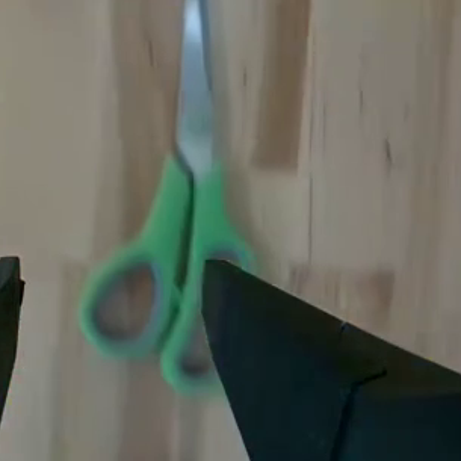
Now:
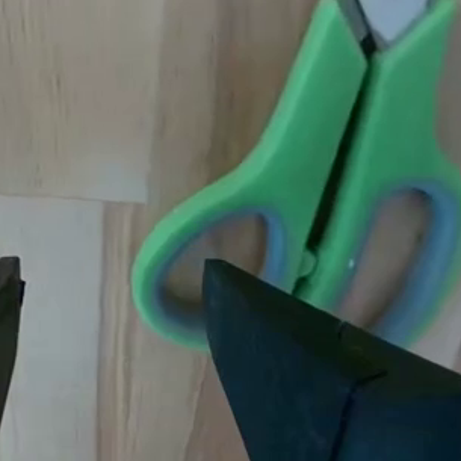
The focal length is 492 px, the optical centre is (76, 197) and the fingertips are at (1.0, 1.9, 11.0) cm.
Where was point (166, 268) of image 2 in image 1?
[99, 300]
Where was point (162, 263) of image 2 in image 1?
[96, 296]
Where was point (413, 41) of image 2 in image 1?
[209, 174]
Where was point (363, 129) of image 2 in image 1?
[194, 218]
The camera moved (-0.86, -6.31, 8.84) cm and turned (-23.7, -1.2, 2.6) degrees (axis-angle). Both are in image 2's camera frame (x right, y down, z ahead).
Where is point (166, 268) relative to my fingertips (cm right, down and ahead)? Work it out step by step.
In image 1: (99, 300)
Lens distortion: small
With the camera's turn undone = (99, 300) rotated by (23.7, 1.2, -2.6) degrees = (109, 92)
Disparity in y = 92 - 268 = -176 px
Pixels from centre = 92 - 197 = -105 px
Depth = (focal length × move down - pixels from centre × move ahead) / disparity = (492 × (-6.31) - (-105) × 8.84) / (-176) = (-3104.52 - (-928.2)) / (-176) = -2176.32 / (-176) = 12.4 cm
Right of the camera = (x - centre x) × depth / focal length = (166 - 76) × 12.4 / 492 = 2.3 cm
Down from the camera = (y - centre y) × depth / focal length = (268 - 197) × 12.4 / 492 = 1.8 cm
From the fingertips = (right, down, depth) - fingertips = (2.3, 1.8, 12.4) - (1.0, 1.9, 11.0) = (1.3, -0.1, 1.4) cm
Between the fingers? maybe
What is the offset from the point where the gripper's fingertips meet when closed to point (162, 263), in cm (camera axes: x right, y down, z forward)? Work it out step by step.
In image 1: (96, 296)
Lens distortion: small
With the camera's turn undone = (96, 296) rotated by (23.7, 1.2, -2.6) degrees = (106, 88)
Disparity in y = 88 - 263 = -175 px
Pixels from centre = 88 - 197 = -109 px
Depth = (focal length × move down - pixels from centre × move ahead) / disparity = (492 × (-6.31) - (-109) × 8.84) / (-175) = (-3104.52 - (-963.56)) / (-175) = -2140.96 / (-175) = 12.2 cm
Right of the camera = (x - centre x) × depth / focal length = (162 - 76) × 12.2 / 492 = 2.1 cm
Down from the camera = (y - centre y) × depth / focal length = (263 - 197) × 12.2 / 492 = 1.6 cm
From the fingertips = (right, down, depth) - fingertips = (2.1, 1.6, 12.2) - (1.0, 1.9, 11.0) = (1.1, -0.3, 1.2) cm
Between the fingers? maybe
